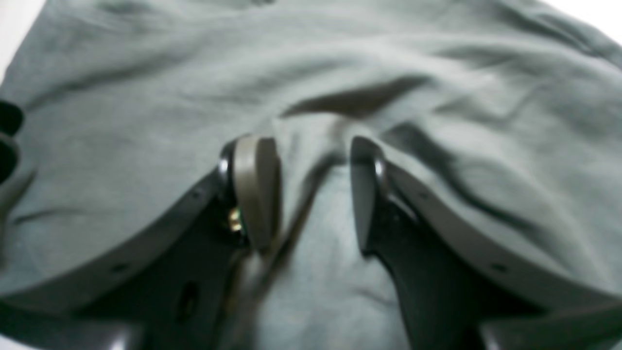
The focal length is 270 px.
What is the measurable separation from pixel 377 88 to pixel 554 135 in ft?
0.26

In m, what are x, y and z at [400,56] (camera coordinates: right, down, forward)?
(0.040, -0.054, 0.122)

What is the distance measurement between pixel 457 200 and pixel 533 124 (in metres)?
0.05

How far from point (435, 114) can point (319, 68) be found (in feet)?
0.19

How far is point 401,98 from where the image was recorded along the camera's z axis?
120mm

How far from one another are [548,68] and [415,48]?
5.8 centimetres

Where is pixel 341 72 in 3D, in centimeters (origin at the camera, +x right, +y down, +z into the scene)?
(1.4, -4.7, 12.3)

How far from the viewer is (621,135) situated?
108mm

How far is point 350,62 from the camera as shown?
123mm

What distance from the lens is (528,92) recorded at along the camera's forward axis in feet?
0.39

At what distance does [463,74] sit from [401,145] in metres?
0.04

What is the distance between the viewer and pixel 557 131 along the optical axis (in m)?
0.11

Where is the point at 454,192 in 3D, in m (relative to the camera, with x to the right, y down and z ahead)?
(0.060, 0.007, 0.112)

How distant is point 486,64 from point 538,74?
22 millimetres

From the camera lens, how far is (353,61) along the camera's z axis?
0.12m

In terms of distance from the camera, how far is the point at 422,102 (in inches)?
4.67

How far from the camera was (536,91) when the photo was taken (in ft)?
0.38

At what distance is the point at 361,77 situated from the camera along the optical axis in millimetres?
121
